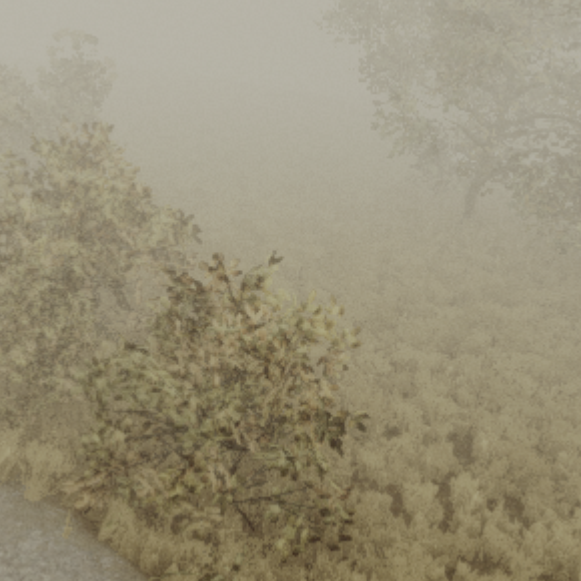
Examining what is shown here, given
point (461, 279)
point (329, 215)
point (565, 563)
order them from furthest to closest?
point (329, 215)
point (461, 279)
point (565, 563)

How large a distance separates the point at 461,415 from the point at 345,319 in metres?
3.34

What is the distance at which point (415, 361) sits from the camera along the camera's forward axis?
12354mm

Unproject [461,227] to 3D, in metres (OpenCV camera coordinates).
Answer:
(5.42, -2.17, 20.94)

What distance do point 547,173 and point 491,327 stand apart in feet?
17.4

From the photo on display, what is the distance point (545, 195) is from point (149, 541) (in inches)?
553

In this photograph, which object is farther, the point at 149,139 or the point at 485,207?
the point at 149,139

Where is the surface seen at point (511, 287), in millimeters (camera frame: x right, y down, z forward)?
(5446, -212, 16583)

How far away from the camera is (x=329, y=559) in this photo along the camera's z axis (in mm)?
7839

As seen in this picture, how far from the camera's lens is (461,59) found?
15676 millimetres

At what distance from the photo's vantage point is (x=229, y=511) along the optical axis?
7634mm

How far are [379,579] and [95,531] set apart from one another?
325 centimetres

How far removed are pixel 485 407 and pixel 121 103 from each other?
3162cm

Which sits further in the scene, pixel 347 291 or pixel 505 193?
pixel 505 193

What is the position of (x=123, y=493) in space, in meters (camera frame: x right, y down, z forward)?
(-1.94, 2.26, 7.59)

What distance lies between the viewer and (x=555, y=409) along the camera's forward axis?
36.9ft

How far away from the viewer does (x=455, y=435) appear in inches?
423

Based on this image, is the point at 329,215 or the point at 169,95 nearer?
the point at 329,215

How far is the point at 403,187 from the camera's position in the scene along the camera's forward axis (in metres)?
24.9

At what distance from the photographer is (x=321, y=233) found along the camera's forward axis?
18.7m

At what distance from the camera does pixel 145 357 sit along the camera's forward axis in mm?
7000

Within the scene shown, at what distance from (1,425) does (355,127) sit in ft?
112

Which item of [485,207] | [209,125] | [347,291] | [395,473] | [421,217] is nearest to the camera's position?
[395,473]
